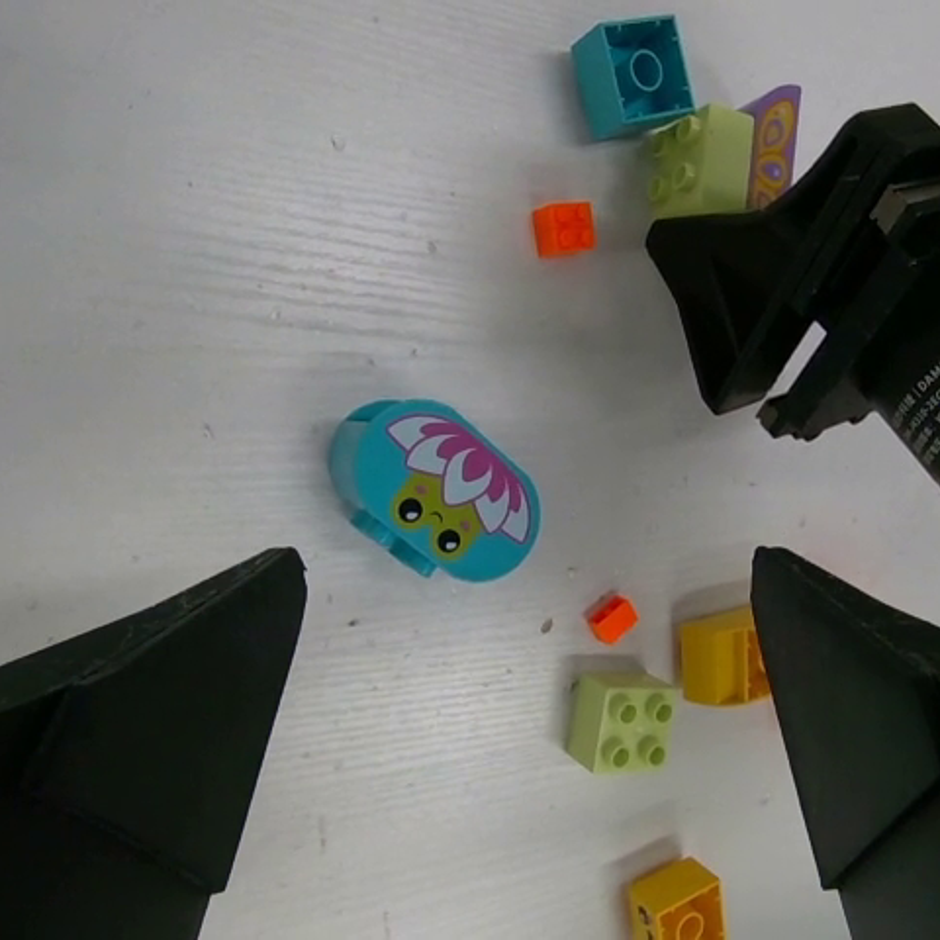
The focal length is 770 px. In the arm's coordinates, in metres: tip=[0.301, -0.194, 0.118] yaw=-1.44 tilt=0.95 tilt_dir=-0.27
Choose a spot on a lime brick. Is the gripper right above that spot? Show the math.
Lime brick: at (623, 721)
Spot straight below the gripper: (403, 529)
Offset right in the picture ≈ 0.084 m
Offset up in the picture ≈ -0.076 m
Picture right, in the arm's axes = (cos(yaw), sin(yaw)) = (cos(-1.44), sin(-1.44)) = (0.130, -0.991)
Picture up, in the arm's axes = (-sin(yaw), cos(yaw)) = (0.991, 0.130)
Move = offset right × picture right + offset up × picture up = 0.084 × (0.130, -0.991) + (-0.076) × (0.991, 0.130) = (-0.064, -0.093) m
Goal = tip + move = (0.301, -0.194) + (-0.064, -0.093) = (0.237, -0.287) m
Distance to move = √((-0.064)² + (-0.093)²) = 0.113 m
Lined up (within 0.02 m)? 0.113 ≥ 0.02, so no
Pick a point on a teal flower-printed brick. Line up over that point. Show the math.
Teal flower-printed brick: at (439, 488)
Spot straight below the gripper: (403, 529)
Offset right in the picture ≈ 0.010 m
Offset up in the picture ≈ 0.011 m
Picture right, in the arm's axes = (cos(yaw), sin(yaw)) = (cos(-1.44), sin(-1.44)) = (0.130, -0.991)
Picture up, in the arm's axes = (-sin(yaw), cos(yaw)) = (0.991, 0.130)
Move = offset right × picture right + offset up × picture up = 0.010 × (0.130, -0.991) + 0.011 × (0.991, 0.130) = (0.012, -0.008) m
Goal = tip + move = (0.301, -0.194) + (0.012, -0.008) = (0.313, -0.202) m
Distance to move = √(0.012² + (-0.008)²) = 0.014 m
Lined up before the move (within 0.02 m)? 0.014 < 0.02, so yes
